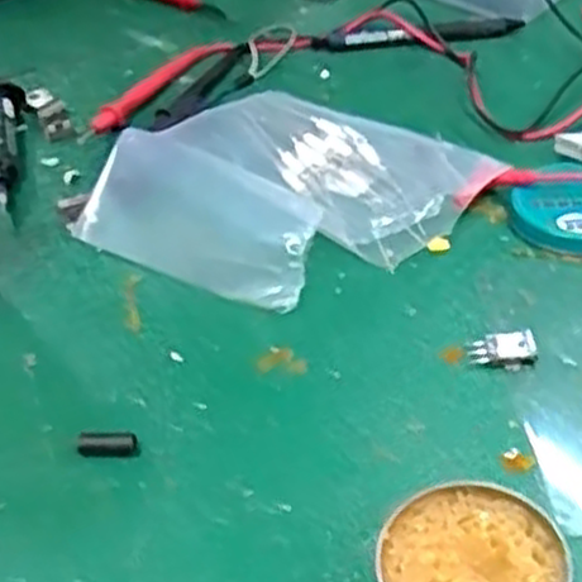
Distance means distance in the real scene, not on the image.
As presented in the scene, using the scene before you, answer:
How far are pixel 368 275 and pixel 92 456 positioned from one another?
0.513 ft

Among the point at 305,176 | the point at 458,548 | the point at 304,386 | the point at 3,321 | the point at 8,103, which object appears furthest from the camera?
the point at 8,103

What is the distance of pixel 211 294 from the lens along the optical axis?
46.0 centimetres

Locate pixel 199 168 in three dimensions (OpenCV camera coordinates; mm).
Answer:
(-47, -62, 504)

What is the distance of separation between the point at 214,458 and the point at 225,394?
3.5 cm

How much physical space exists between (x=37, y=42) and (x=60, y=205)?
8.23 inches

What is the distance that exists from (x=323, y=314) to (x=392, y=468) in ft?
0.30

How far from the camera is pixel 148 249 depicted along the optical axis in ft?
1.60

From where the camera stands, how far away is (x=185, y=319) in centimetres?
45.2

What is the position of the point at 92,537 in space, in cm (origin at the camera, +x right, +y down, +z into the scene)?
(-7.4, 9.2, 36.7)

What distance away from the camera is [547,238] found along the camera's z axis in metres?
0.47

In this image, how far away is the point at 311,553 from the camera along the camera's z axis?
14.06 inches

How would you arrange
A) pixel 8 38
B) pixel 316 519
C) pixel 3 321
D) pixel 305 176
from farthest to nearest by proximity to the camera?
1. pixel 8 38
2. pixel 305 176
3. pixel 3 321
4. pixel 316 519

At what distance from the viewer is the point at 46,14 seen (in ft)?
2.31

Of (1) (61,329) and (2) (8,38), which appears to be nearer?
(1) (61,329)

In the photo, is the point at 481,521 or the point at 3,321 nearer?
the point at 481,521

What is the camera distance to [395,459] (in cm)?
38.8

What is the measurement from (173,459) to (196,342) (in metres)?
0.07

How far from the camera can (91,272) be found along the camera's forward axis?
48.4cm

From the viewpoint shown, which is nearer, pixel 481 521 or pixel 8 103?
pixel 481 521

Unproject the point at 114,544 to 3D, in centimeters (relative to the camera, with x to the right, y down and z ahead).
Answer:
(-6.5, 9.4, 36.3)

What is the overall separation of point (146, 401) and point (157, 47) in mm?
318

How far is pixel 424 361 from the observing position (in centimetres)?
42.4
